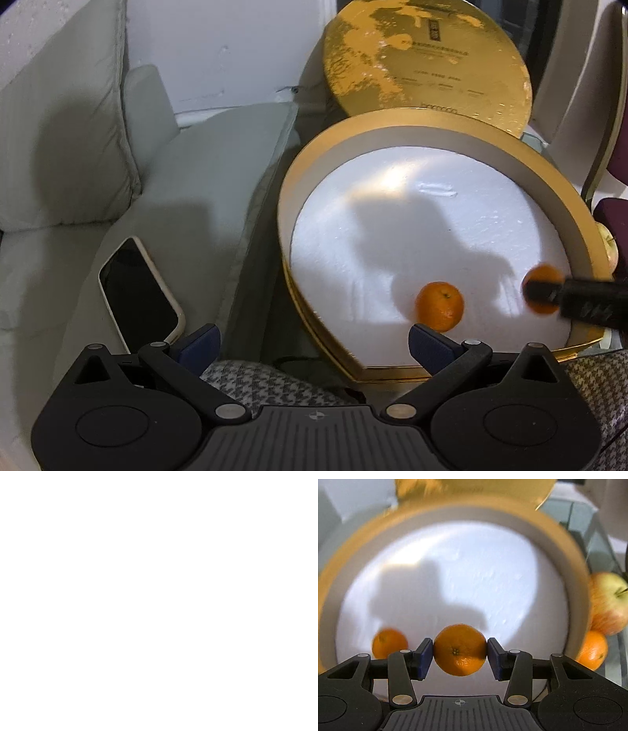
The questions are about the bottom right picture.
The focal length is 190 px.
3D dist the apple near (x=611, y=603) to the gold-rimmed box near (x=573, y=580): 54 millimetres
distance from camera to the gold-rimmed box near (x=573, y=580): 211 millimetres
depth to the apple near (x=611, y=603): 177 millimetres
the point at (x=383, y=508) → the point at (x=324, y=643) length: 455 millimetres
farther target (the point at (x=383, y=508), the point at (x=565, y=646)): the point at (x=383, y=508)
the point at (x=378, y=634) z-depth: 205 millimetres
measured depth of the point at (x=324, y=643): 224 millimetres
